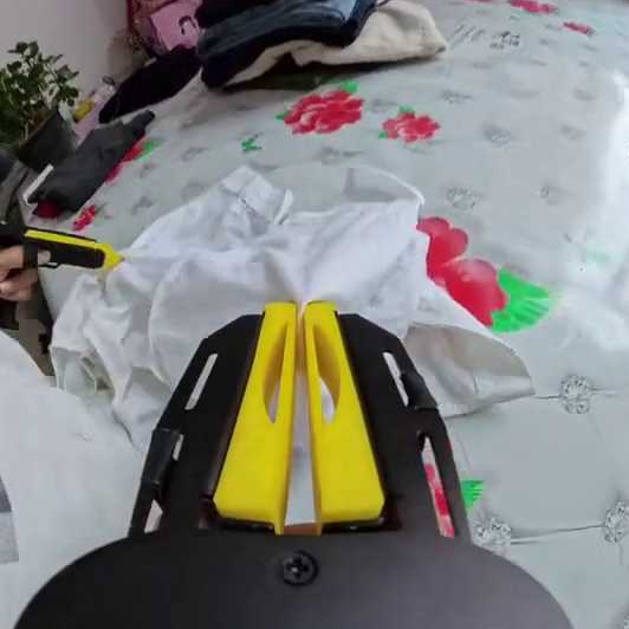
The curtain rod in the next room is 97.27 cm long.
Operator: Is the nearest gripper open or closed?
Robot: The nearest gripper is closed, or very nearly so.
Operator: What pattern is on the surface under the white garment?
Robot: red flowers with green leaves
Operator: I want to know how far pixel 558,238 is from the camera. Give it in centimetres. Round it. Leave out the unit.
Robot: 30
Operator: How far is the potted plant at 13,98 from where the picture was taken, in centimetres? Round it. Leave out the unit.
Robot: 59
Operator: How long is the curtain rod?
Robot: 97.27 cm
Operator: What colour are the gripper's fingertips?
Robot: The gripper's fingertips are yellow.
